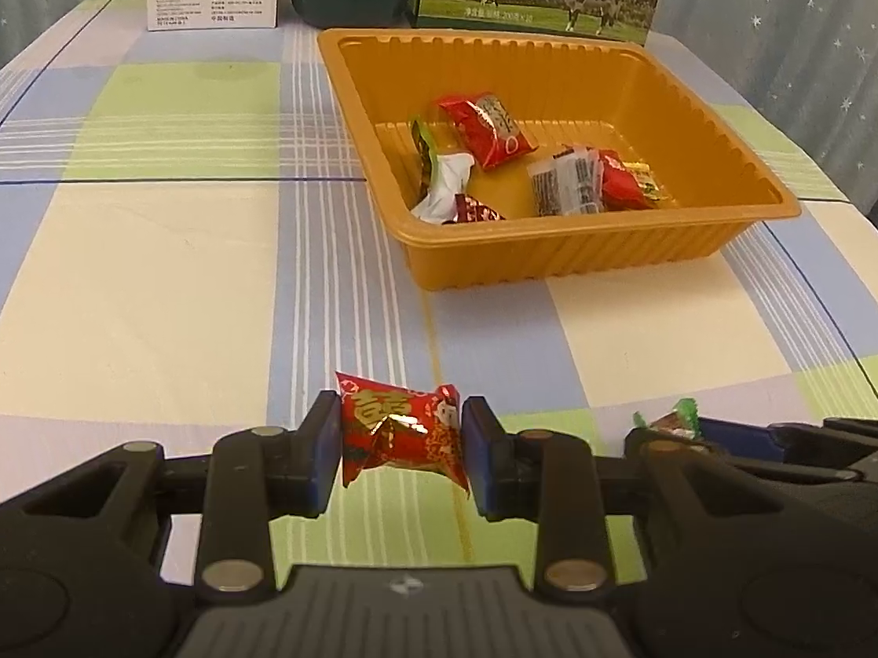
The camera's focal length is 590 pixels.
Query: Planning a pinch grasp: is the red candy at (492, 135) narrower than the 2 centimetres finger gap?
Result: no
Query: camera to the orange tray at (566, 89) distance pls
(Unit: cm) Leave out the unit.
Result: 43.3
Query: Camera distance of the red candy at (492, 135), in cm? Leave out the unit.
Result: 37.3
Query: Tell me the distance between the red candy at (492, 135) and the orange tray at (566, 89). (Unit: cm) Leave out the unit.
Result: 10.6
